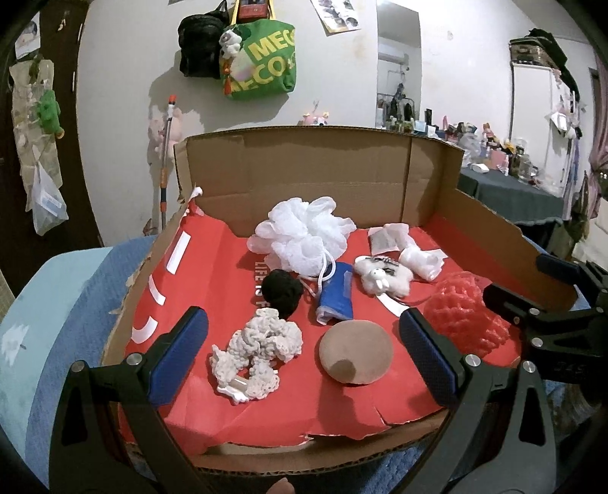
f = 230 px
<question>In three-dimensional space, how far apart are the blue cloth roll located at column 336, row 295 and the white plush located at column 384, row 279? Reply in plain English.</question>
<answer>The direct distance between the blue cloth roll located at column 336, row 295 and the white plush located at column 384, row 279 works out to 51 mm.</answer>
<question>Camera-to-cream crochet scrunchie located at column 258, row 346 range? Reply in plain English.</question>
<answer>In this image, the depth of the cream crochet scrunchie located at column 258, row 346 is roughly 134 mm.</answer>
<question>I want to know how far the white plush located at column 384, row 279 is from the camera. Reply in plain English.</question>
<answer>The range from the camera to the white plush located at column 384, row 279 is 202 mm.</answer>
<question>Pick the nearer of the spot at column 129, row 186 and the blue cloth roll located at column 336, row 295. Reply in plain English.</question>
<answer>Comparing the spot at column 129, row 186 with the blue cloth roll located at column 336, row 295, the nearer to the camera is the blue cloth roll located at column 336, row 295.</answer>
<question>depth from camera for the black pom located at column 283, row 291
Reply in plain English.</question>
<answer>The scene depth at the black pom located at column 283, row 291 is 181 mm.</answer>
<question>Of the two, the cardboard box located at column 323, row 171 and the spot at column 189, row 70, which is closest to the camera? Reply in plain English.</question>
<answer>In the comparison between the cardboard box located at column 323, row 171 and the spot at column 189, row 70, the closer to the camera is the cardboard box located at column 323, row 171.</answer>
